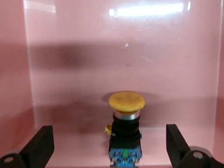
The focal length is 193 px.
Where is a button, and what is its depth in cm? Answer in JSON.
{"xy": [126, 130], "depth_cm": 20.3}
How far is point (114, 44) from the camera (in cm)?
21.3
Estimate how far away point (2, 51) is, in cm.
17.8
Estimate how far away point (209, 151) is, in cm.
22.7
